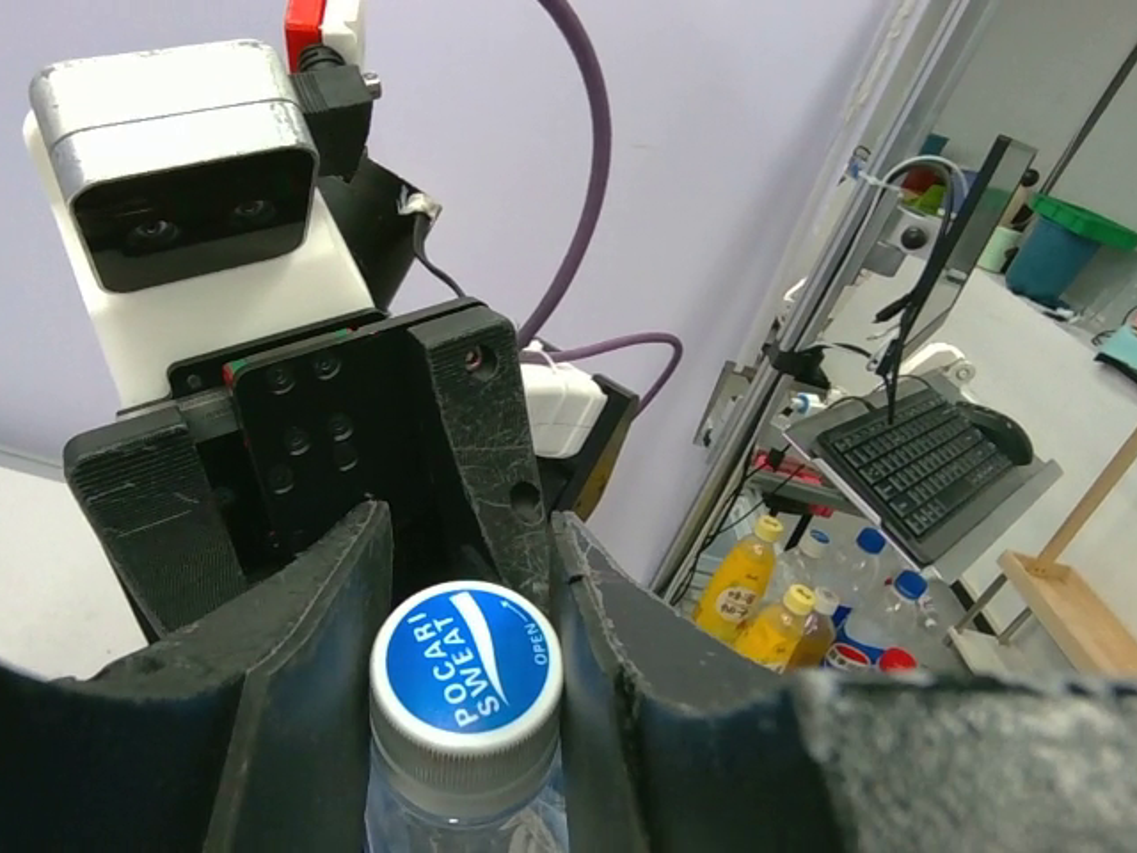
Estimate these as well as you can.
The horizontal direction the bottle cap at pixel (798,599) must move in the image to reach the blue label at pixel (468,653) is left.
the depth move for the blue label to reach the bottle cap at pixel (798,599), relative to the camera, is farther
